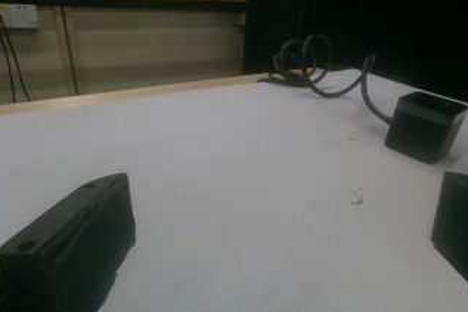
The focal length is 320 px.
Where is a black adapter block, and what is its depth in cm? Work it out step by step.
Position in the image: (424, 124)
Edge pixels: (415, 157), (435, 97)
Size in the image = √((435 - 415)² + (157 - 97)²) = 63 px
Real size ≈ 6.8 cm
Depth = focal length × real size / size in the image = 320 × 6.8 / 63 = 34.5 cm
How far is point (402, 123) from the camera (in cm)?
34.3
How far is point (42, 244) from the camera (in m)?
0.054
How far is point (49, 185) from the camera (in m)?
0.246
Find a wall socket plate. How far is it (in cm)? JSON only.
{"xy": [9, 15], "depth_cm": 110.7}
